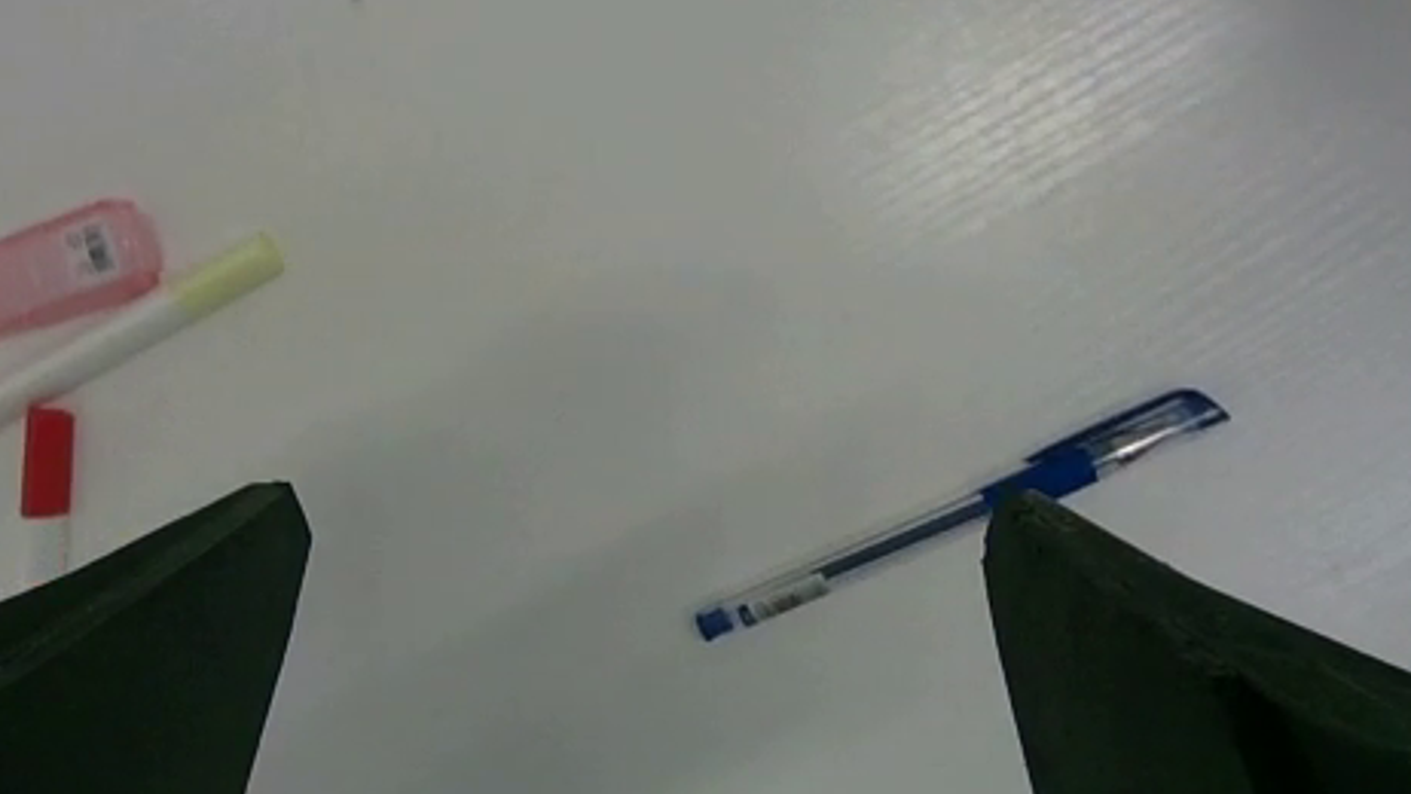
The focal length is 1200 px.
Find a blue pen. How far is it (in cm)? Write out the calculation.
Pixel: (1134, 435)
Opposite edges: (704, 637), (1207, 401)
Apparent size = √((1207 - 704)² + (637 - 401)²) = 556 px
True size ≈ 14.7 cm
Depth = focal length · true size / apparent size = 1200 · 14.7 / 556 = 31.7 cm
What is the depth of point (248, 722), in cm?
13.4
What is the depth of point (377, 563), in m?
0.338
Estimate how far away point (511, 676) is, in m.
0.337
